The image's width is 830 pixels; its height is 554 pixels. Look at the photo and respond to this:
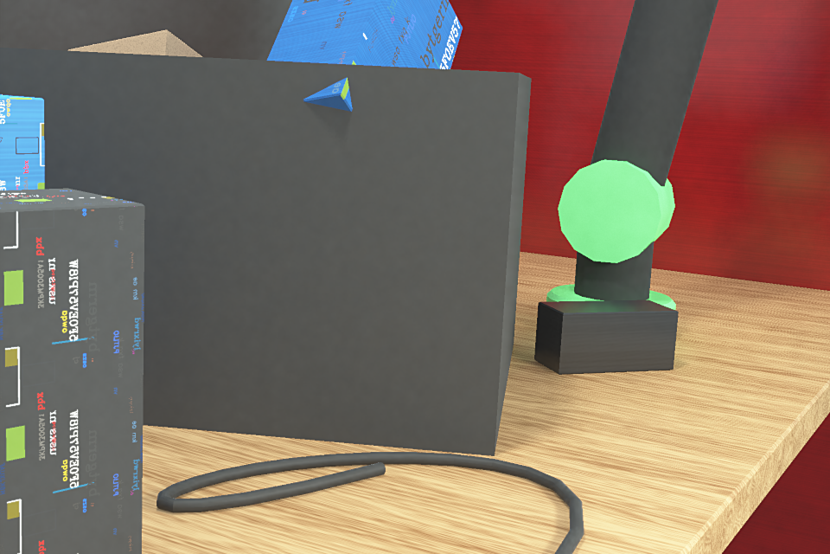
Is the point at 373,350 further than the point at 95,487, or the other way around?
the point at 373,350

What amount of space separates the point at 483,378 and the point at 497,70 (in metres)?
0.88

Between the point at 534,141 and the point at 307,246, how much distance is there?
0.84 meters

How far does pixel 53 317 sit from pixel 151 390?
25.8 cm

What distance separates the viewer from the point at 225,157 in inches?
25.26

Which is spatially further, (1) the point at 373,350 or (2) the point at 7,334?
(1) the point at 373,350

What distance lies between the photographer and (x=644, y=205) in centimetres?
92.7

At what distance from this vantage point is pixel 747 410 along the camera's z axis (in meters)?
0.77

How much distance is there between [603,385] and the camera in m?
0.82

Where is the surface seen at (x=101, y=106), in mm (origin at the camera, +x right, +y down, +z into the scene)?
(-181, -99, 646)

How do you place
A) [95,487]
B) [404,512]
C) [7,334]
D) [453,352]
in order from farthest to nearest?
[453,352] > [404,512] > [95,487] > [7,334]

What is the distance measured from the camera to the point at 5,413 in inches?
16.19

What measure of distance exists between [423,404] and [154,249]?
7.17 inches

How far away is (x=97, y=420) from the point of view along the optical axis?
0.44m

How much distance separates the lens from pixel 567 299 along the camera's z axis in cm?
96.4

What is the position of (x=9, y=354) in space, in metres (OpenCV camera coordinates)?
(-0.148, 0.028, 0.409)

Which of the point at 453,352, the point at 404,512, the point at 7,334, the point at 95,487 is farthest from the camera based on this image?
the point at 453,352

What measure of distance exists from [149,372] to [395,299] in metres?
0.16

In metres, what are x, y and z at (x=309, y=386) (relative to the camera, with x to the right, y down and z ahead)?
(-0.062, 0.064, 0.658)

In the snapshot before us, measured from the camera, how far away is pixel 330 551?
0.51 meters

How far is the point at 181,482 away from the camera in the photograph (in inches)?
22.24

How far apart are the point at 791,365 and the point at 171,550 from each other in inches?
23.13
